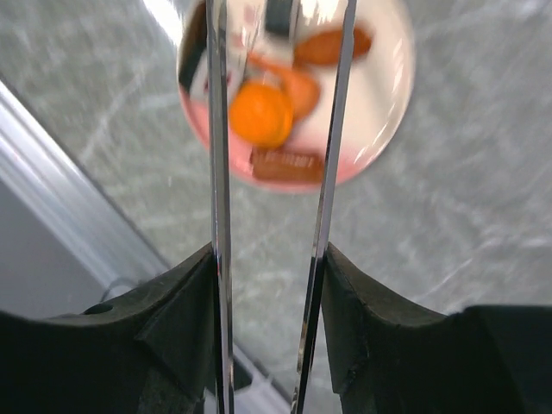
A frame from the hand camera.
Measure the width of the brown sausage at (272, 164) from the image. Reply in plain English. Just about 29 mm.
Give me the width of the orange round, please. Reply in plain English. 56 mm
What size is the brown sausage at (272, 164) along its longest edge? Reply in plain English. Estimated 68 mm.
